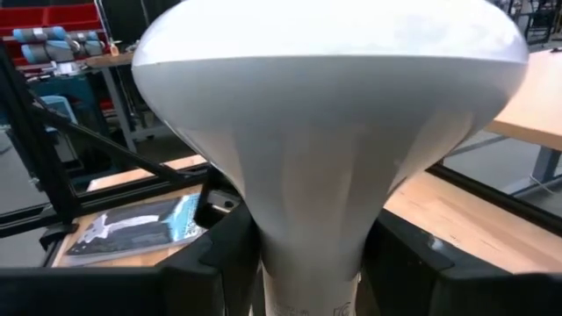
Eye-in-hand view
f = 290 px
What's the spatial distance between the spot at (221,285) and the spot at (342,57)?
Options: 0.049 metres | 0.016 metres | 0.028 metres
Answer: 0.049 metres
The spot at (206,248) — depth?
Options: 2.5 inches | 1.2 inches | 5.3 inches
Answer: 2.5 inches
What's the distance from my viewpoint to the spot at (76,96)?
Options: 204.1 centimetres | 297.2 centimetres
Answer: 204.1 centimetres
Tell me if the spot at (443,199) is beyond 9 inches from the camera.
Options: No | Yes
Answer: Yes
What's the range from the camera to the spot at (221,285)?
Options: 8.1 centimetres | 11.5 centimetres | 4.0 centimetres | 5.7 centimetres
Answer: 5.7 centimetres
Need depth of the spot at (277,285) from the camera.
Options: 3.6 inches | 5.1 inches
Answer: 3.6 inches
